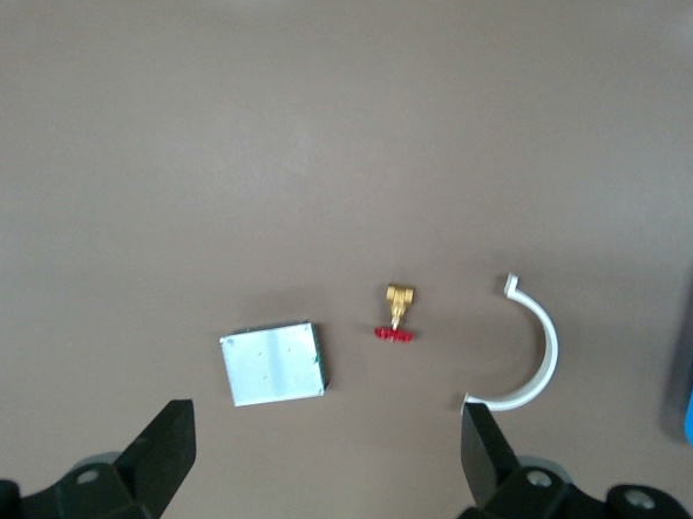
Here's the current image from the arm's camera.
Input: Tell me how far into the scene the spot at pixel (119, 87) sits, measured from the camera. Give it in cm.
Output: 64.5 cm
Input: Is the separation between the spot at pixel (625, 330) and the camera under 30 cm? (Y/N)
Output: N
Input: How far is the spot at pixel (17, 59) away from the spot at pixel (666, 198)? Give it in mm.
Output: 914 mm
